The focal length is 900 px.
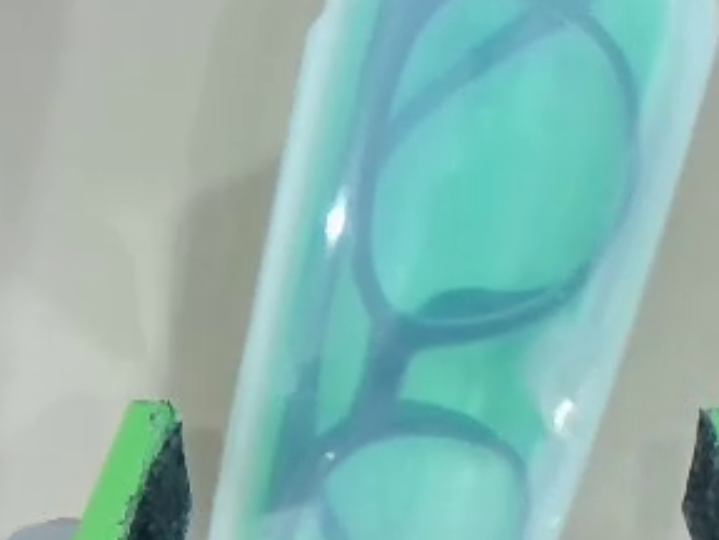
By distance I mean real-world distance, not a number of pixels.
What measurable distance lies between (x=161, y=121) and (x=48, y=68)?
23 millimetres

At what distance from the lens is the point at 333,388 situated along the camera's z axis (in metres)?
0.16

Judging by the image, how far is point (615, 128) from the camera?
0.484ft

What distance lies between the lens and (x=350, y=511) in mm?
170

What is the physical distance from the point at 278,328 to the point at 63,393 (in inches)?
1.94

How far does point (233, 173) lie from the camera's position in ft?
0.53

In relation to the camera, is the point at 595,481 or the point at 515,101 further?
the point at 595,481

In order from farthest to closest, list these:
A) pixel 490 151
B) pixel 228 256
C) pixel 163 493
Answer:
pixel 228 256
pixel 490 151
pixel 163 493

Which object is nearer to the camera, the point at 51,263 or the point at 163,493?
the point at 163,493

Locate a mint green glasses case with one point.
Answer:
[448,321]

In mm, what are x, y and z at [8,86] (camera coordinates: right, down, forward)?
(-66, -32, 157)

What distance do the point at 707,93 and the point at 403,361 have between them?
0.07m

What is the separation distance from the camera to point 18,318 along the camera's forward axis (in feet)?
0.56

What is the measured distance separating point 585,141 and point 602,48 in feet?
0.05

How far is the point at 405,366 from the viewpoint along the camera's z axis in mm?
161

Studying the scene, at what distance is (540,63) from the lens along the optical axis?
0.469ft

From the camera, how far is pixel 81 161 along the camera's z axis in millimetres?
162

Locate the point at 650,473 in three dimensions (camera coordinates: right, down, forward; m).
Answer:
(0.062, 0.045, 0.185)
